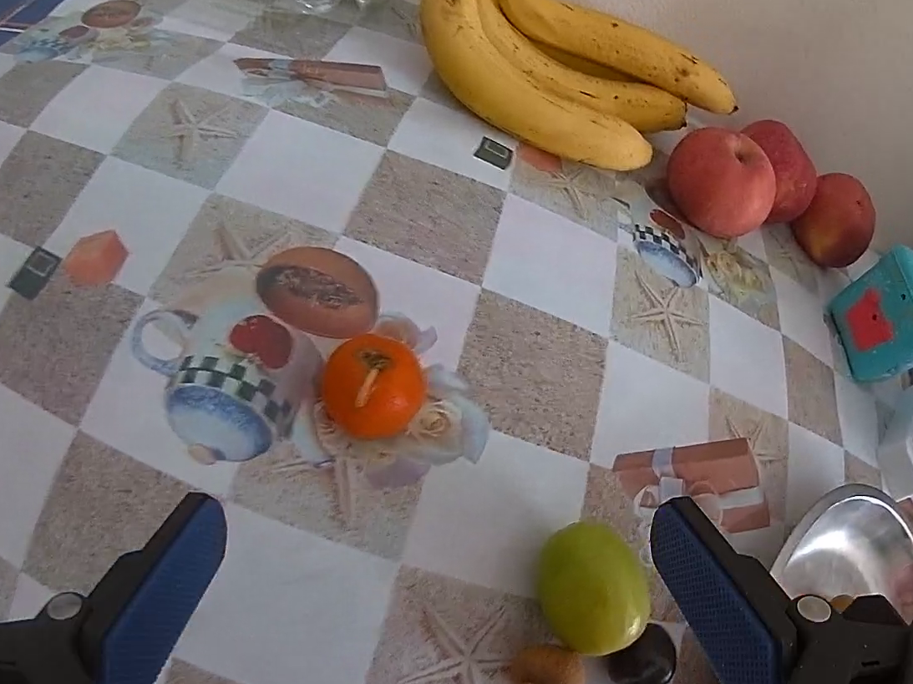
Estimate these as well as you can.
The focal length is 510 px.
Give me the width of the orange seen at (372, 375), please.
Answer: Approximately 0.036 m.
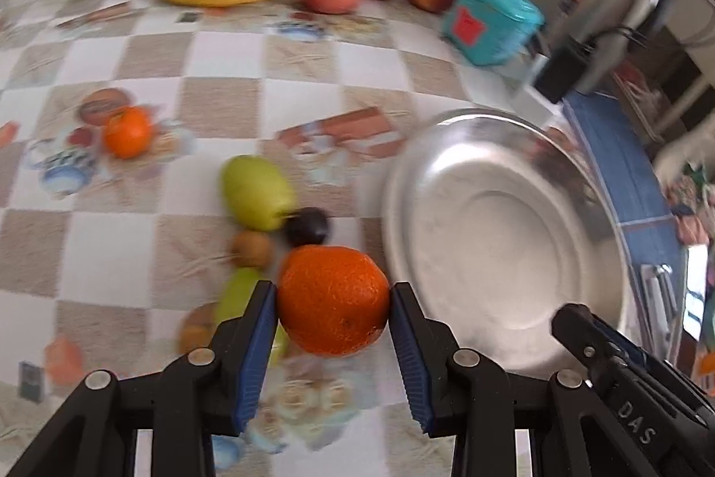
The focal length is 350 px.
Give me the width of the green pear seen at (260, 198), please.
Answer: Approximately 0.037 m.
